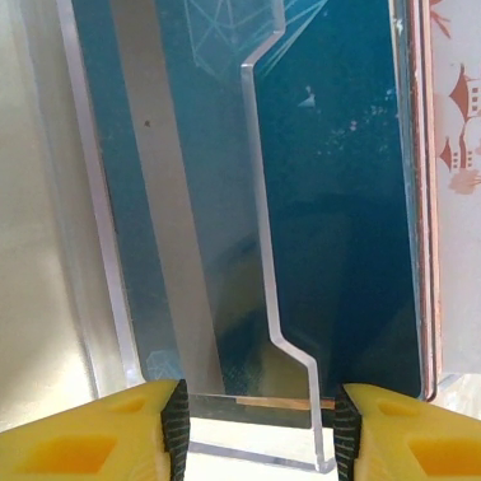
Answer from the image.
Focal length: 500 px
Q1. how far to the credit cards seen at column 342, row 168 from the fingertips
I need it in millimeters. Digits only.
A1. 47

